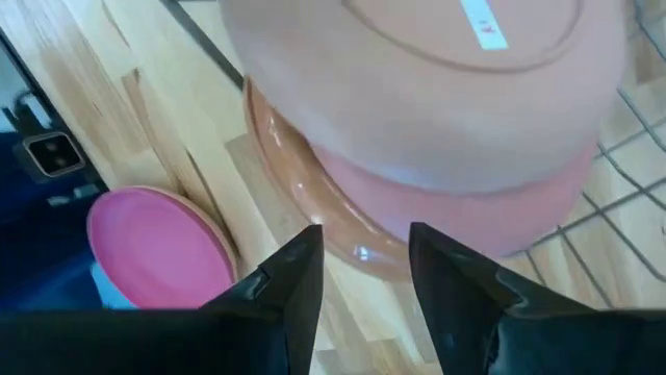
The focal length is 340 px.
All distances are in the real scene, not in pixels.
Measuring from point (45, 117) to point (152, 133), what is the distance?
132 mm

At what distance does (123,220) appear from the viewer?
0.399 m

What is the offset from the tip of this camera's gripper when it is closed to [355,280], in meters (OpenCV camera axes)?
(0.014, 0.082, 0.255)

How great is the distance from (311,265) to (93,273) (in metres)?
0.490

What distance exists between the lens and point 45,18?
342 millimetres

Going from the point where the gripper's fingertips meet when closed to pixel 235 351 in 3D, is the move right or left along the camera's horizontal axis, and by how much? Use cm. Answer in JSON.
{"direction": "left", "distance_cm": 2.1}

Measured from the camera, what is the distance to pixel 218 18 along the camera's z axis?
0.295 m

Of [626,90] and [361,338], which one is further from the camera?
[361,338]

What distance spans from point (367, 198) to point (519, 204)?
0.070 meters

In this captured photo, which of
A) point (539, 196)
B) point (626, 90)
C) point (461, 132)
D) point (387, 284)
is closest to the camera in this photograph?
point (461, 132)

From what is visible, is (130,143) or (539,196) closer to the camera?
(539,196)

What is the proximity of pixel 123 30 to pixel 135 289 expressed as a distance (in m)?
0.308

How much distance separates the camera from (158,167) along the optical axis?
377 mm

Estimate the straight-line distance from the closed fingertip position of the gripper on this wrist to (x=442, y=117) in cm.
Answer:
5.8

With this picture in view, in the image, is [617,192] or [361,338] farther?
[361,338]

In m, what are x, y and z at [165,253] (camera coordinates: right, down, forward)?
(-0.204, 0.081, 0.411)

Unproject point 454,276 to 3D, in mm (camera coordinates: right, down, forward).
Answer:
(27, 20, 75)

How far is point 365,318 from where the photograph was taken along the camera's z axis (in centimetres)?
38.0

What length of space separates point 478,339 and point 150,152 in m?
0.389

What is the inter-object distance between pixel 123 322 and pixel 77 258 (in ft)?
1.643

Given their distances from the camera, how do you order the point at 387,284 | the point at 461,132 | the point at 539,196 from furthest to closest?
the point at 387,284, the point at 539,196, the point at 461,132

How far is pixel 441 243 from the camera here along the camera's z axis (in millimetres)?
89

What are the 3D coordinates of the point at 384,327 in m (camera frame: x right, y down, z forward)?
(0.058, 0.157, 0.378)

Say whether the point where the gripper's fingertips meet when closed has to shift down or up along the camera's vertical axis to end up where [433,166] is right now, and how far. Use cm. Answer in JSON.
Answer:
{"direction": "up", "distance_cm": 2.7}

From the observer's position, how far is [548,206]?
16.0 cm

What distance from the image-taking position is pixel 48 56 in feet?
1.177

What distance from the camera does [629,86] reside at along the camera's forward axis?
0.234 m
